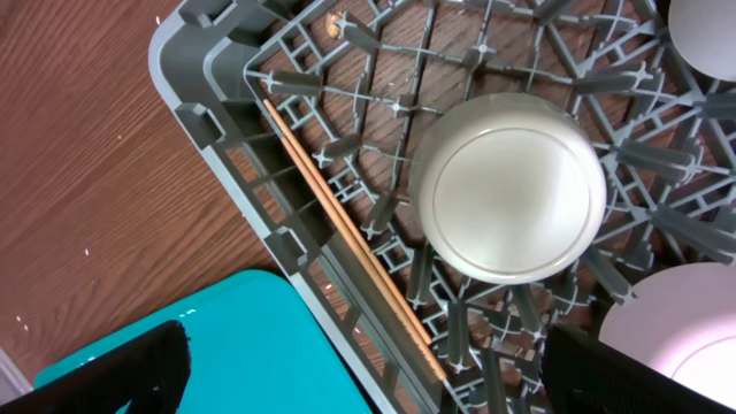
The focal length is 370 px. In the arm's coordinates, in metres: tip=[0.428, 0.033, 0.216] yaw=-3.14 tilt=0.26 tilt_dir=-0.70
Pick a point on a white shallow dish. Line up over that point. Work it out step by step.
White shallow dish: at (507, 182)
Going straight down, the gripper lands at: (411, 207)
Offset right in the image: about 0.051 m
Offset up in the image: about 0.019 m
Image right, in the arm's axes = (cos(yaw), sin(yaw)) = (cos(-3.14), sin(-3.14)) = (-1.000, -0.002)
Image up, in the arm's axes = (-sin(yaw), cos(yaw)) = (0.002, -1.000)
Move = offset right * image right + offset up * image up = 0.051 * (-1.000, -0.002) + 0.019 * (0.002, -1.000) = (-0.051, -0.019) m
New position = tip + move = (0.428, 0.033) + (-0.051, -0.019) = (0.377, 0.014) m
Length of the move = sqrt((-0.051)^2 + (-0.019)^2) = 0.054 m
Lined up before the move (within 0.02 m)? 0.054 >= 0.02, so no
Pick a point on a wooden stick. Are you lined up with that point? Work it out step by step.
Wooden stick: at (330, 205)
Going straight down, the gripper lands at: (411, 207)
Offset right in the image: about -0.070 m
Offset up in the image: about -0.021 m
Image right, in the arm's axes = (cos(yaw), sin(yaw)) = (cos(-3.14), sin(-3.14)) = (-1.000, -0.002)
Image up, in the arm's axes = (-sin(yaw), cos(yaw)) = (0.002, -1.000)
Move = offset right * image right + offset up * image up = -0.070 * (-1.000, -0.002) + (-0.021) * (0.002, -1.000) = (0.070, 0.021) m
New position = tip + move = (0.428, 0.033) + (0.070, 0.021) = (0.498, 0.054) m
Length of the move = sqrt(0.070^2 + 0.021^2) = 0.073 m
Lined up (within 0.02 m)? 0.073 >= 0.02, so no
